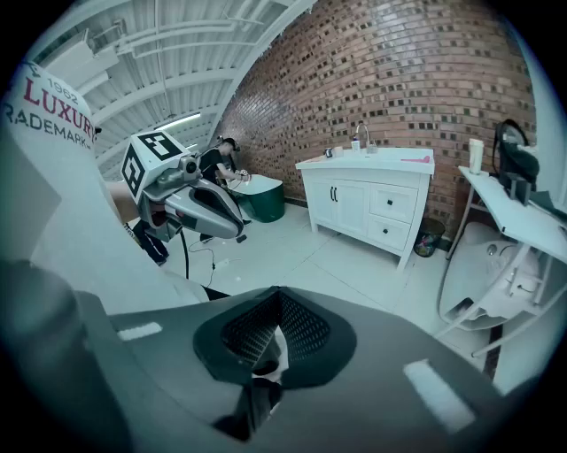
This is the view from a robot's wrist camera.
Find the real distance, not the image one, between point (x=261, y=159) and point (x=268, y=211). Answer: 1371 mm
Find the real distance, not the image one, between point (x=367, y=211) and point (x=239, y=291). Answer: 1266 mm
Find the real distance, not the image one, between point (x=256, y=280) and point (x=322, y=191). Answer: 1028 mm
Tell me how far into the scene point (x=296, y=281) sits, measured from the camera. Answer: 1076 mm
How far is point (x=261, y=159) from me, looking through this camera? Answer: 2678 mm
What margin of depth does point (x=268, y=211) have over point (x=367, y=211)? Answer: 1112 mm
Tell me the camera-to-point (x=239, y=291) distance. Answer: 1112 mm
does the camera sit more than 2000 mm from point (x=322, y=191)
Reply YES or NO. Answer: NO
